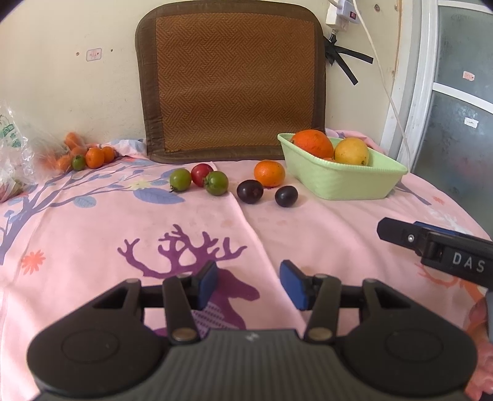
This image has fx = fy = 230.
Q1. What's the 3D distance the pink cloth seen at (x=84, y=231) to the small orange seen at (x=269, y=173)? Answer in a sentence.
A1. They're about 22.5 centimetres apart.

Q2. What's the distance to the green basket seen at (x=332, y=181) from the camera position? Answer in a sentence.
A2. I'd estimate 26.0 centimetres.

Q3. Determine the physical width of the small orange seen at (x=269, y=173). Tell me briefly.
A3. Somewhere near 4.0 centimetres.

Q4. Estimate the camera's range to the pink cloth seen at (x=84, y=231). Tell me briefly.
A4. Estimated at 18.3 centimetres.

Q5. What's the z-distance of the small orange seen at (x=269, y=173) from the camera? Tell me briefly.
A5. Estimated at 28.6 centimetres.

